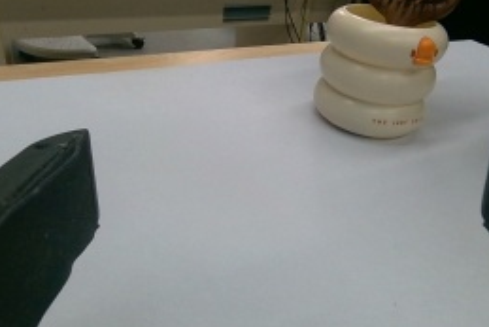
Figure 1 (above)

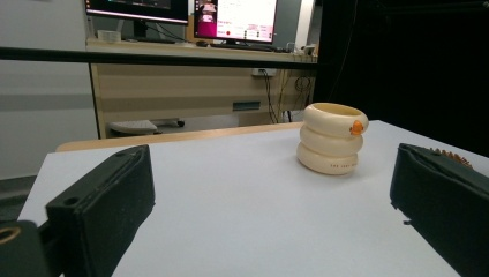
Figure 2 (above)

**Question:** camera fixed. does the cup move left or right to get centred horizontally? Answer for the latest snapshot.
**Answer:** left

